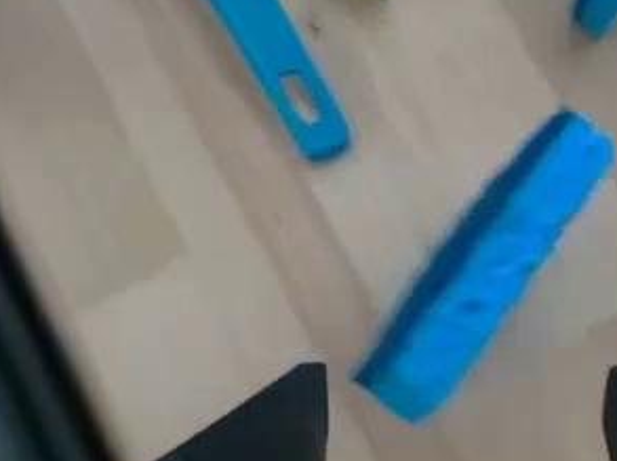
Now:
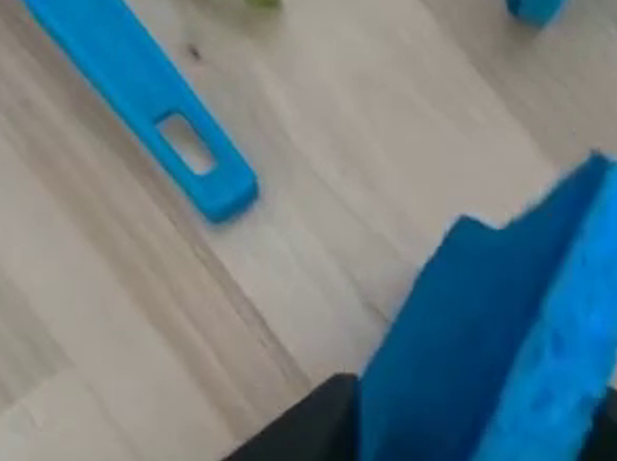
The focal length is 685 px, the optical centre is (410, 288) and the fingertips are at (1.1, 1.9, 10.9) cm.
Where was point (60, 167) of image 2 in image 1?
[202, 104]
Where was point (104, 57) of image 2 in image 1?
[249, 24]
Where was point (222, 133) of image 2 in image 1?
[328, 93]
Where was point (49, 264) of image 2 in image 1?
[185, 178]
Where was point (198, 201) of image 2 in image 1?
[302, 143]
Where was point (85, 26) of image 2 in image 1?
out of view
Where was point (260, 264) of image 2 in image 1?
[343, 199]
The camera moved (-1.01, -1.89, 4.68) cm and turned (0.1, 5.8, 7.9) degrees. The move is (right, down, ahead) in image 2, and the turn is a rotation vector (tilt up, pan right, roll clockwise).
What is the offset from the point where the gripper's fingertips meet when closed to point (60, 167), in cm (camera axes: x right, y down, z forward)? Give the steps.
In image 1: (202, 104)
Lens distortion: small
Without the rotation = (202, 104) rotated by (-0.1, -5.8, -7.9) degrees = (99, 135)
Shift in x = 99 - 60 = 39 px
Pixels from centre = 99 - 410 = -311 px
Depth = (focal length * move right - pixels from centre * move ahead) / shift = (685 * (-1.01) - (-311) * 4.68) / 39 = (-691.85 - (-1455.48)) / 39 = 763.63 / 39 = 19.6 cm
Right of the camera = (x - centre x) * depth / focal length = (60 - 410) * 19.6 / 685 = -10.0 cm
Down from the camera = (y - centre y) * depth / focal length = (167 - 288) * 19.6 / 685 = -3.5 cm
From the fingertips = (right, down, depth) - fingertips = (-10.0, -3.5, 19.6) - (1.1, 1.9, 10.9) = (-11.1, -5.4, 8.7) cm
Between the fingers? no
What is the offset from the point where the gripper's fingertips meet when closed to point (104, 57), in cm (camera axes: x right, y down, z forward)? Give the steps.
In image 1: (249, 24)
Lens distortion: small
Without the rotation = (249, 24) rotated by (-0.1, -5.8, -7.9) degrees = (138, 47)
Shift in x = 138 - 104 = 34 px
Pixels from centre = 138 - 410 = -272 px
Depth = (focal length * move right - pixels from centre * move ahead) / shift = (685 * (-1.01) - (-272) * 4.68) / 34 = (-691.85 - (-1272.96)) / 34 = 581.11 / 34 = 17.1 cm
Right of the camera = (x - centre x) * depth / focal length = (104 - 410) * 17.1 / 685 = -7.6 cm
Down from the camera = (y - centre y) * depth / focal length = (57 - 288) * 17.1 / 685 = -5.8 cm
From the fingertips = (right, down, depth) - fingertips = (-7.6, -5.8, 17.1) - (1.1, 1.9, 10.9) = (-8.7, -7.7, 6.2) cm
Between the fingers? no
